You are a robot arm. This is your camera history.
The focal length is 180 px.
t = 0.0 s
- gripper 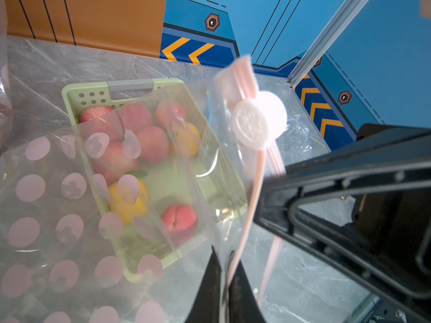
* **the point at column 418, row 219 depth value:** 6.2cm
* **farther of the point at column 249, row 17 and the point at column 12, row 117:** the point at column 249, row 17
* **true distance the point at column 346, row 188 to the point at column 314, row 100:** 83.2cm
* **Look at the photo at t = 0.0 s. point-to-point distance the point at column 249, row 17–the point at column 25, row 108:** 58.0cm
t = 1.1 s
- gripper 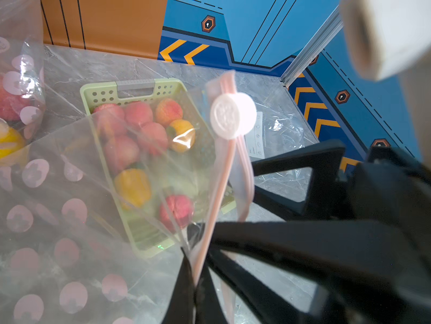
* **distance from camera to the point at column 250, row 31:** 61.5cm
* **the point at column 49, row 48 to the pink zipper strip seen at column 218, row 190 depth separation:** 31.7cm
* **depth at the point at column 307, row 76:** 80.6cm
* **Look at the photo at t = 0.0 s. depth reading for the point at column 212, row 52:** 60.1cm
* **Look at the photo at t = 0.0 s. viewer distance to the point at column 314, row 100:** 75.4cm
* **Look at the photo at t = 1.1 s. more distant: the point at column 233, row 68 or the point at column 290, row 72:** the point at column 290, row 72
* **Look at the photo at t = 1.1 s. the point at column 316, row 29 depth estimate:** 71.3cm
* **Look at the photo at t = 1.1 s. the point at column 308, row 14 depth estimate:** 64.4cm
